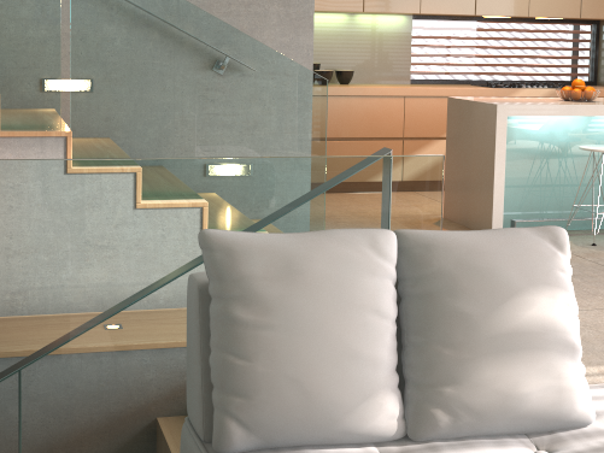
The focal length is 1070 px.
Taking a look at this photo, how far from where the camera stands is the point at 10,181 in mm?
2898

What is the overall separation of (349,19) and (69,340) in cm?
683

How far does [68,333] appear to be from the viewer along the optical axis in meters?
3.02

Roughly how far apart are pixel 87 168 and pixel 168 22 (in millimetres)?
2238

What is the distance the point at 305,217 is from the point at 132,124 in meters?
2.14

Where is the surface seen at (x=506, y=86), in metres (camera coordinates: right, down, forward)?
(1.84, -1.26, 9.51)

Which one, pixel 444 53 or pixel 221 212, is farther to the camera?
pixel 444 53

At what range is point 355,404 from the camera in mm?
2471

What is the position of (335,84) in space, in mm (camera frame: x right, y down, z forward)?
(294, -1235, 9218)

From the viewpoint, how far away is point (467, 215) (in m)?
7.56

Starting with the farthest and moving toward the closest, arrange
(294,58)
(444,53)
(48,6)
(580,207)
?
(444,53), (580,207), (294,58), (48,6)

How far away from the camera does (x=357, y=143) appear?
8.98m

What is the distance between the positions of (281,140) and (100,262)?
7.85 feet

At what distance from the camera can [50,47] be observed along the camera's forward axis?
4902mm

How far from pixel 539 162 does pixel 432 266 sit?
5.02 metres

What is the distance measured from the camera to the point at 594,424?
2.69m

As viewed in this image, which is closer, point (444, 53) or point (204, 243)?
point (204, 243)

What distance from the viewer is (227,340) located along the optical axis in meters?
2.41

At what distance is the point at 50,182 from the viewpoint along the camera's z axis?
115 inches

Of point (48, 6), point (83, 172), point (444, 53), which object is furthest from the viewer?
point (444, 53)

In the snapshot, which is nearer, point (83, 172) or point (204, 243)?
point (204, 243)

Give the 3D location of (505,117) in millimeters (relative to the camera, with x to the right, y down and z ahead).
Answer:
(1358, -729, 7080)

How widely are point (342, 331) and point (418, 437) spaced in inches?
12.8
